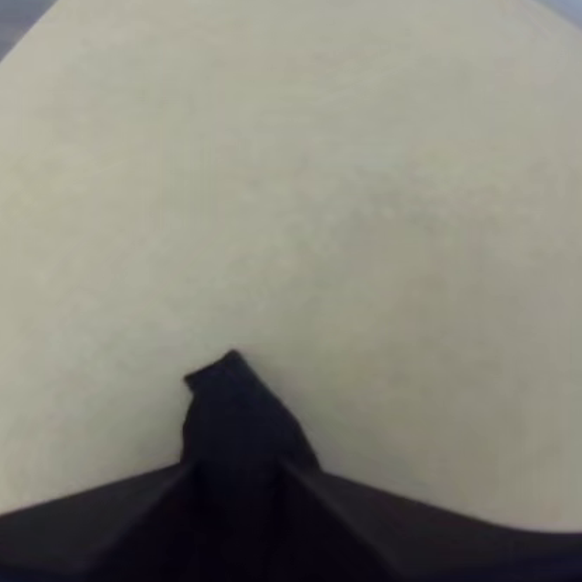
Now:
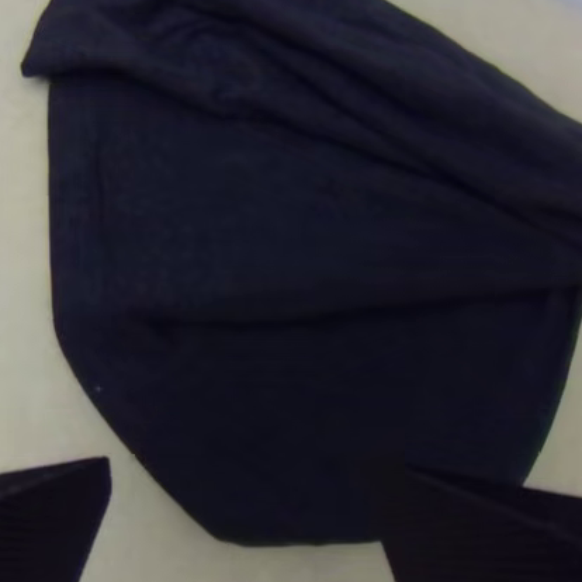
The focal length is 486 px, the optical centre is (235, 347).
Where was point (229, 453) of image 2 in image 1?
out of view
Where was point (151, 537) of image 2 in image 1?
out of view
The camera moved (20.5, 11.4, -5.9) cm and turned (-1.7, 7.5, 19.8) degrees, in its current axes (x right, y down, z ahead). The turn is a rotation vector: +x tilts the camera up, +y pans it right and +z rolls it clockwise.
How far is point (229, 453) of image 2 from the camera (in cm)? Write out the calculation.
Same point in image 1: out of view, so can't triangulate
Depth by eye ≈ 19.8 cm
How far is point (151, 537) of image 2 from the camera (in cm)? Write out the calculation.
Same point in image 1: out of view, so can't triangulate
Depth by eye ≈ 19.0 cm
